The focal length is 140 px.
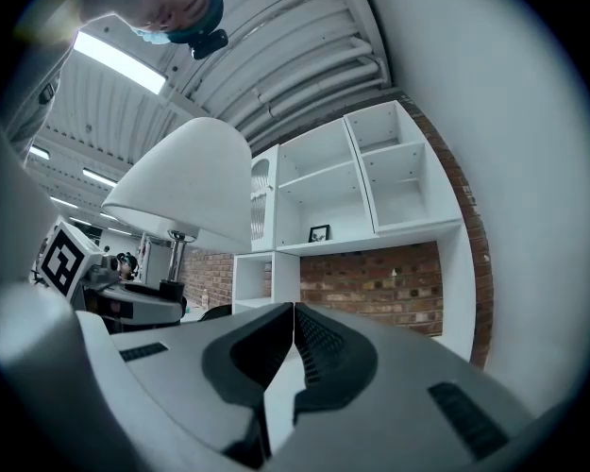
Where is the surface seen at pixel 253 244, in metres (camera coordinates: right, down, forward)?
(-0.201, 0.044, 0.676)

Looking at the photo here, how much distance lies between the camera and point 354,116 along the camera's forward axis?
558 mm

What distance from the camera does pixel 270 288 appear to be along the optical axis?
0.92 meters

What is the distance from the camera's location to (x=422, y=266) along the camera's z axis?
1.738ft

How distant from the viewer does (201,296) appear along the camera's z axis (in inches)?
57.16

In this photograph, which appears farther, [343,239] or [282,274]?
[282,274]

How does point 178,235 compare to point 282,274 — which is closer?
point 178,235

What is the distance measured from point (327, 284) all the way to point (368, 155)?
0.66 m

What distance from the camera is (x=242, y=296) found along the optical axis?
725 mm

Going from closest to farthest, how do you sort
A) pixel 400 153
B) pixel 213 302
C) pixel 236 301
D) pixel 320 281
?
pixel 400 153
pixel 236 301
pixel 320 281
pixel 213 302

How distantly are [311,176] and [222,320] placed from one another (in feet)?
2.09

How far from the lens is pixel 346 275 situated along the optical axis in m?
0.72

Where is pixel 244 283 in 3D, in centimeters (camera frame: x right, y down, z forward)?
(-28.1, 26.8, 75.8)

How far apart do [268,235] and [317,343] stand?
0.58 m

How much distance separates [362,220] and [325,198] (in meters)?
0.24

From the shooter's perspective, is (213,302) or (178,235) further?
(213,302)

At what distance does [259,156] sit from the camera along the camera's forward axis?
0.85m

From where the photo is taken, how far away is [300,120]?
118.9 centimetres

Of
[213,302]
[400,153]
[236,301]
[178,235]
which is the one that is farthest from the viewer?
[213,302]

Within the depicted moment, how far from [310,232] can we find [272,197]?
28.6 cm

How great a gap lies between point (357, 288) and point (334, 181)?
1.788ft

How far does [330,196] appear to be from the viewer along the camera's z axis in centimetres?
77.0

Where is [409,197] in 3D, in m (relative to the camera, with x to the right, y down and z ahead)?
(0.552, -0.185, 0.570)
